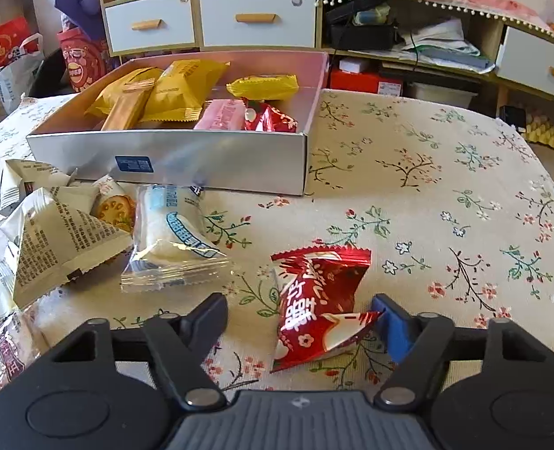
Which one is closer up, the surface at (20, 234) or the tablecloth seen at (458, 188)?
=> The surface at (20, 234)
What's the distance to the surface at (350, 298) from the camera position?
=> 0.146 m
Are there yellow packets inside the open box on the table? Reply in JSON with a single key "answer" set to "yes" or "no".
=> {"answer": "yes"}
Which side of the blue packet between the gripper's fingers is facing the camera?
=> The packet between the fingers is red, not blue.
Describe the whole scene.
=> A black gripper reaches over a table covered with a cream floral cloth, with a shiny red packet between its two fingers. Several light-coloured packets lie to the left, and an open box behind them holds yellow and red packets. In the background are white drawers with wooden handles and shelves with assorted items.
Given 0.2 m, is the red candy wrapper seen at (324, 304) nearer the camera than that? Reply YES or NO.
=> YES
